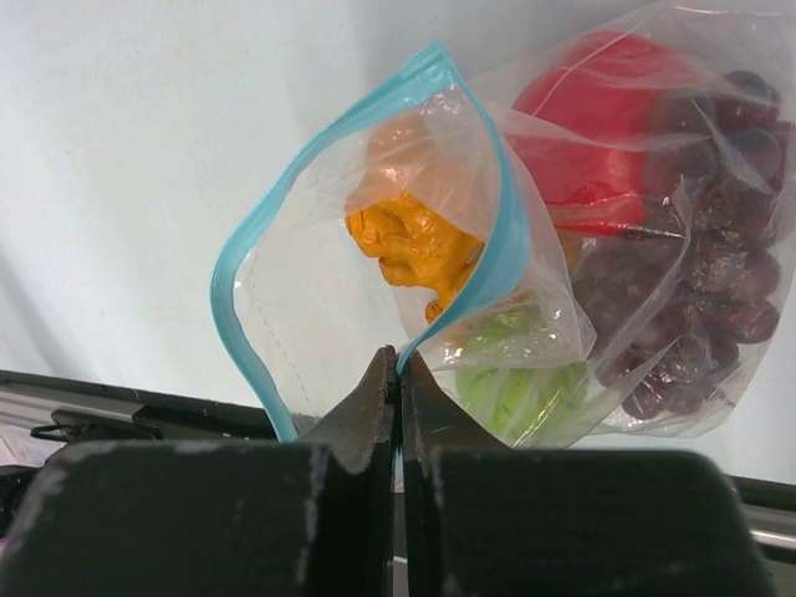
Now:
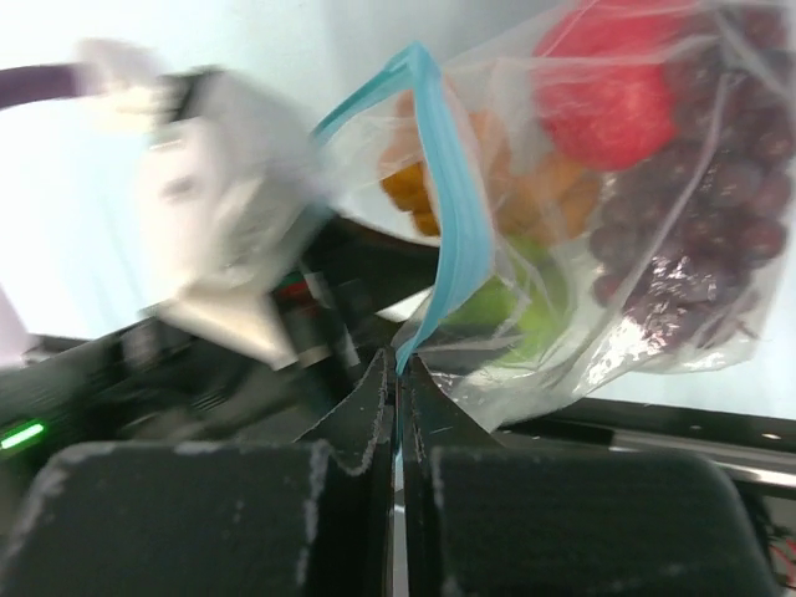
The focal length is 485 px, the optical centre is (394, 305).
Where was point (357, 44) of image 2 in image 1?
[308, 90]
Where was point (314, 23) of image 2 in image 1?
[261, 65]
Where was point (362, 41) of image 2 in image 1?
[313, 88]
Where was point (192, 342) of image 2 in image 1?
hidden
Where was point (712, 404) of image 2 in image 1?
hidden
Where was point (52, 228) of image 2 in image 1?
out of view
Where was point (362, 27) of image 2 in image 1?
[313, 74]
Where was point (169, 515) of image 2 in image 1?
on the gripper
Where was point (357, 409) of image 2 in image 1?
on the gripper
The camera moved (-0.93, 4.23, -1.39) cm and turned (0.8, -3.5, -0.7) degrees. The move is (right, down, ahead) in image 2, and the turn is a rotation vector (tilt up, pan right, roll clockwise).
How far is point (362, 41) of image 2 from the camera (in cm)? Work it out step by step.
In image 1: (313, 88)
Lens distortion: small
Corrected for the turn = (313, 88) rotated by (-0.8, 3.5, 0.7) degrees = (346, 97)
Disparity in y = 97 - 41 = 56 px
Pixels from centre = 97 - 305 = -208 px
Depth = (focal length · move down - pixels from centre · move ahead) / disparity = (485 · 4.23 - (-208) · (-1.39)) / 56 = (2051.55 - 289.12) / 56 = 1762.43 / 56 = 31.5 cm
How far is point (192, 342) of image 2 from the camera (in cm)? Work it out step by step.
In image 1: hidden, so can't triangulate
Depth ≈ 17.7 cm
